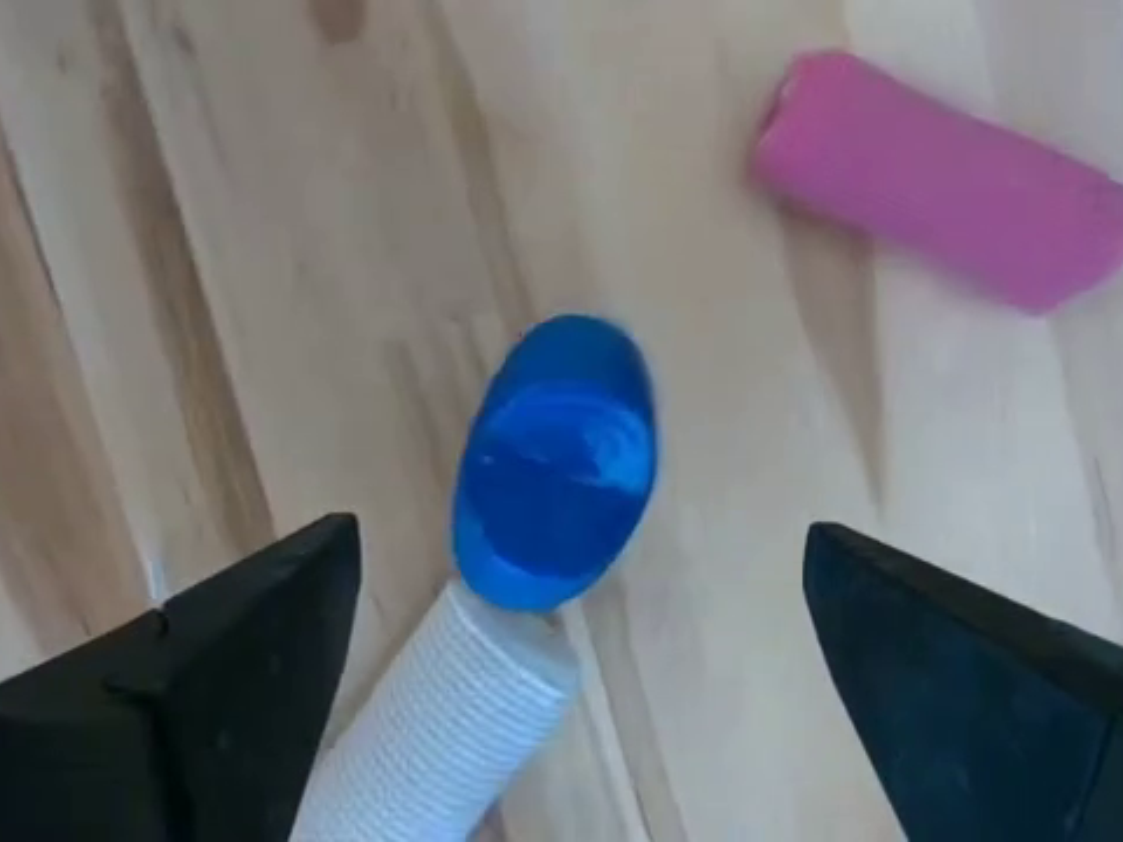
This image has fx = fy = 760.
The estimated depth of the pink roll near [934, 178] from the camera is 21.7cm.
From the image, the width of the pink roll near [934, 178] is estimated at 4.1cm.
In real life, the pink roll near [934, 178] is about 10.9cm long.
